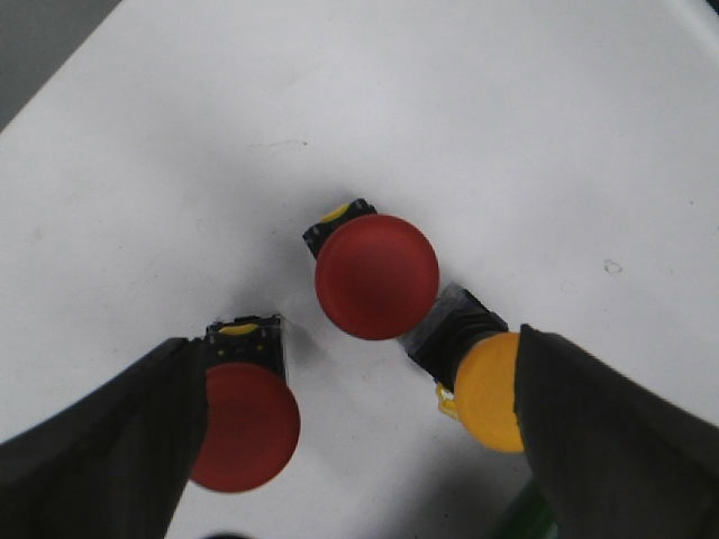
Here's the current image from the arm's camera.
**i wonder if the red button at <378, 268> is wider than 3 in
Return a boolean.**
false

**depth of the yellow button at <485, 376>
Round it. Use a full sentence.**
From the viewpoint of this photo, the yellow button at <485, 376> is 7 in away.

